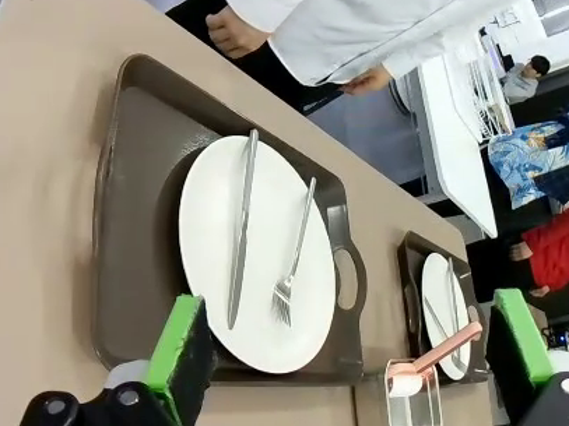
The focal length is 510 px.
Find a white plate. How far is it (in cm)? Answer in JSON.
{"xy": [274, 347], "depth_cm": 48.9}
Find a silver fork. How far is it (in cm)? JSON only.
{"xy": [283, 287], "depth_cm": 54.5}
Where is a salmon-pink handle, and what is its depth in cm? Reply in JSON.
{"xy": [473, 331], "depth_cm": 63.9}
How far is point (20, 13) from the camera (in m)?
0.35
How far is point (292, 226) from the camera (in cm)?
59.5
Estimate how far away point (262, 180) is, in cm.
56.5
